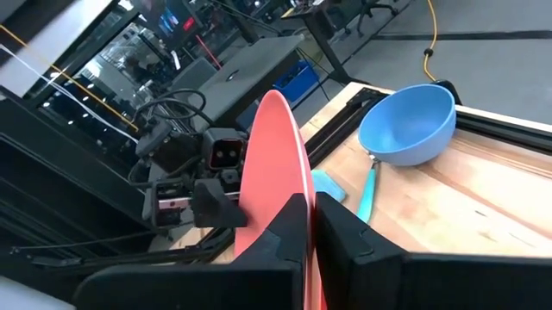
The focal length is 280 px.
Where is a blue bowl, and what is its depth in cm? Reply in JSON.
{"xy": [409, 124], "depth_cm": 49.8}
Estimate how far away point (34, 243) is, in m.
2.080
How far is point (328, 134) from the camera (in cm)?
65.5
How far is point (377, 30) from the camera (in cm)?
309.4
